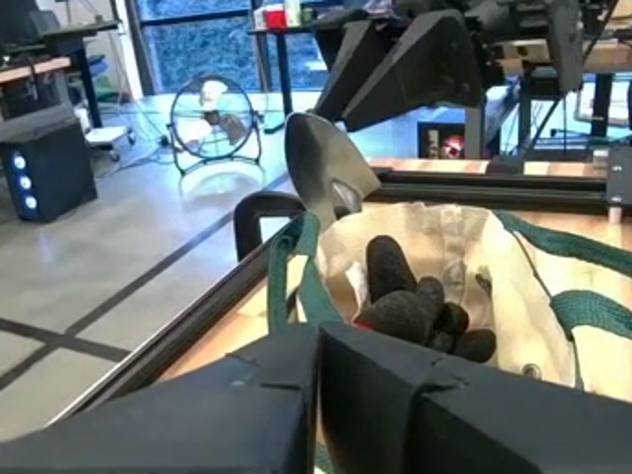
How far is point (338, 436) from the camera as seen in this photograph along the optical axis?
70mm

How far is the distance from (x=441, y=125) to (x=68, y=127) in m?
2.378

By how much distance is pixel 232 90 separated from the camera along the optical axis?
462.6 cm

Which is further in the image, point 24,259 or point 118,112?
point 118,112

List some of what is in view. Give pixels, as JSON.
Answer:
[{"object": "silver-bladed trowel", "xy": [326, 164]}]

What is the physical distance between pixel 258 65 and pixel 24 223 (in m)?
2.421

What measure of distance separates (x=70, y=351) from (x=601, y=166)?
1.953 m

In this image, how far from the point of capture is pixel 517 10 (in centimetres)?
30.3

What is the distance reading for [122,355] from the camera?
209.2 cm

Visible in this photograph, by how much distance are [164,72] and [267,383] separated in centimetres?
589.0

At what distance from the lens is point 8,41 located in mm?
3556

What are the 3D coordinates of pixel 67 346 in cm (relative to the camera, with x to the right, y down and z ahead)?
(-95.5, 41.9, 219.0)

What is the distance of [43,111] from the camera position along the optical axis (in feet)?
12.319

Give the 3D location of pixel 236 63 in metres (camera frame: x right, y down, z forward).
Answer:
(-0.711, -1.522, 5.199)

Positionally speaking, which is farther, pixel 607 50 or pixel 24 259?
pixel 24 259

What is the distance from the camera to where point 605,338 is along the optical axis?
46.0 cm

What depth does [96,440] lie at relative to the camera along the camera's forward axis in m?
0.050

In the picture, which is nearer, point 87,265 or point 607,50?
point 607,50
